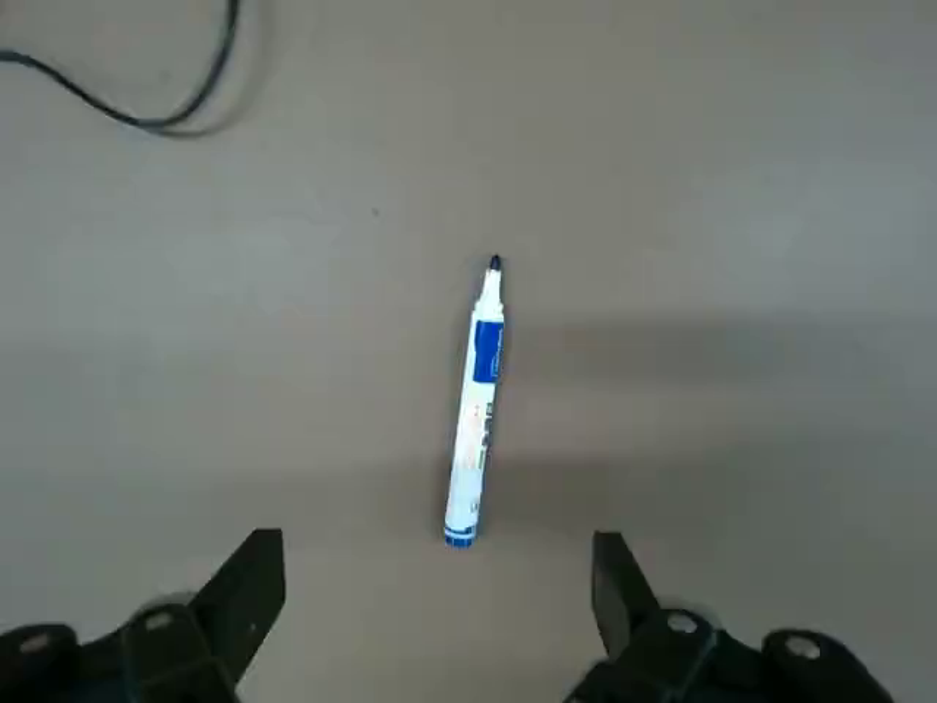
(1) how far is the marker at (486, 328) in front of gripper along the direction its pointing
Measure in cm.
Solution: 10.9
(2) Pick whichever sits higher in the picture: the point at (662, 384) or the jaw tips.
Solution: the point at (662, 384)
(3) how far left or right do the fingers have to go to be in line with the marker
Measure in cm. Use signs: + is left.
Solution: -1.4
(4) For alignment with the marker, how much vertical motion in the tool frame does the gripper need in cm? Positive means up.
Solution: +5.1
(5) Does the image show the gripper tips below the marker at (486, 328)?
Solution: yes
